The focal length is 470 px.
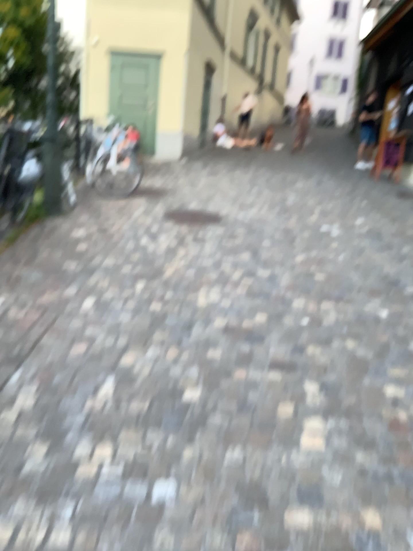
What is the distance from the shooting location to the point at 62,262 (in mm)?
4004

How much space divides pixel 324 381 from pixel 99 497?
4.37 ft

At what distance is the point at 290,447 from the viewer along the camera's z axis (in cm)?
197

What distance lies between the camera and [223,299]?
11.5ft

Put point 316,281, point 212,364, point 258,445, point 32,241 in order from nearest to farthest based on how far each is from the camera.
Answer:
1. point 258,445
2. point 212,364
3. point 316,281
4. point 32,241

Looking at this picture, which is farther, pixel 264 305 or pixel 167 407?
pixel 264 305

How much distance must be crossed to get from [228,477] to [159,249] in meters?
2.98

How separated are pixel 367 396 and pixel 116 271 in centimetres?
227

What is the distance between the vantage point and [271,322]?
10.4 feet

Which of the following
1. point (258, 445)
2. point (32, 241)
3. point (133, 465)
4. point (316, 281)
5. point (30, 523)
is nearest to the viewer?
point (30, 523)

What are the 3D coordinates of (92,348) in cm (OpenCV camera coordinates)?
(-65, 45, 266)

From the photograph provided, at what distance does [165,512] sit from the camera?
62.7 inches

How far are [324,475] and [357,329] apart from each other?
150 cm

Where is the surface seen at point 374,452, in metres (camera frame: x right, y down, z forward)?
(0.71, 0.77, 1.97)

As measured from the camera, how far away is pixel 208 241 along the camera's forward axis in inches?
195

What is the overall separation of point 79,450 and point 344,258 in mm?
3580

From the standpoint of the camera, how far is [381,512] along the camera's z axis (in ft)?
5.45

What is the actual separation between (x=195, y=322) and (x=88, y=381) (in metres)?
0.92

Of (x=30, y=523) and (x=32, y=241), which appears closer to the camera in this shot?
(x=30, y=523)

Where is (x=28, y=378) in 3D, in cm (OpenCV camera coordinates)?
(-89, 55, 234)

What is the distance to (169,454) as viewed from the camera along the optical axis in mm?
1886

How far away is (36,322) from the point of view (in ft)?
9.62

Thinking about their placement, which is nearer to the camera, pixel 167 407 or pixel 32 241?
pixel 167 407
